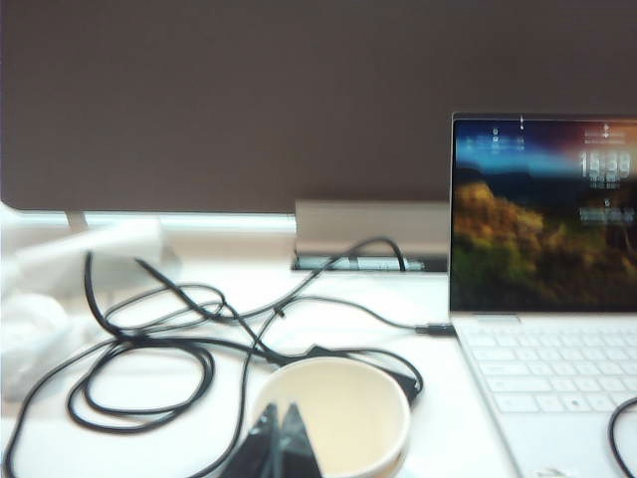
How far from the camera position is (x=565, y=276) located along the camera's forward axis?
17.34 inches

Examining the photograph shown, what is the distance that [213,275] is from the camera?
0.524m

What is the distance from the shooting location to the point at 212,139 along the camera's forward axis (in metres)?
0.596

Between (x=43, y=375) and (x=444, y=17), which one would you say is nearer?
(x=43, y=375)

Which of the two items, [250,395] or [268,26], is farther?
[268,26]

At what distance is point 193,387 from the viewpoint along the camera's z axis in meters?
0.353

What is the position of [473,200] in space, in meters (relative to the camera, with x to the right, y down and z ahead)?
(0.141, -0.038, 0.437)

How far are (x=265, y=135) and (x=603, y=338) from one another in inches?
17.31

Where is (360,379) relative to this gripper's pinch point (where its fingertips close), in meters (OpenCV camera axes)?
(0.027, 0.033, 0.136)

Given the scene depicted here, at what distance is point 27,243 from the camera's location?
0.597 meters

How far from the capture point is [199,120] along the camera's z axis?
587 millimetres

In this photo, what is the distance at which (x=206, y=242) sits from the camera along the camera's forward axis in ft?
2.002

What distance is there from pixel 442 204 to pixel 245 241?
270 millimetres

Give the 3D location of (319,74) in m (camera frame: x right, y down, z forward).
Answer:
(-0.009, -0.206, 0.562)

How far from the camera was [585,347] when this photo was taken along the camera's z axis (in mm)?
394

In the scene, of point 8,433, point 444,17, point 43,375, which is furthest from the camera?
point 444,17

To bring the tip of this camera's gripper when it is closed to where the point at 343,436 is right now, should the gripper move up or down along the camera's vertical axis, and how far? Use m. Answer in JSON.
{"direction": "down", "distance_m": 0.060}

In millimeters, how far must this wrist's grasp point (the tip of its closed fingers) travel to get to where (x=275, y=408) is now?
130

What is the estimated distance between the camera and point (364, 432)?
22.2 centimetres

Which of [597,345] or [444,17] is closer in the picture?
[597,345]

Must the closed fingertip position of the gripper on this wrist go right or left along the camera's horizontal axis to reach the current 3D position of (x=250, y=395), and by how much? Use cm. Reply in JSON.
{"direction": "left", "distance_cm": 4.9}

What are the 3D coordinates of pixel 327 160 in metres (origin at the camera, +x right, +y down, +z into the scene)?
(0.001, -0.106, 0.604)

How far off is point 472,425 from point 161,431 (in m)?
0.217

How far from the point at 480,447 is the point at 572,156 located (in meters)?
0.289

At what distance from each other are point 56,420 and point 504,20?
596 mm

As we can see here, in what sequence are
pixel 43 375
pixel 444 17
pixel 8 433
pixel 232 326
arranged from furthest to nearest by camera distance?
pixel 444 17, pixel 232 326, pixel 43 375, pixel 8 433

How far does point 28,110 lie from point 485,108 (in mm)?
586
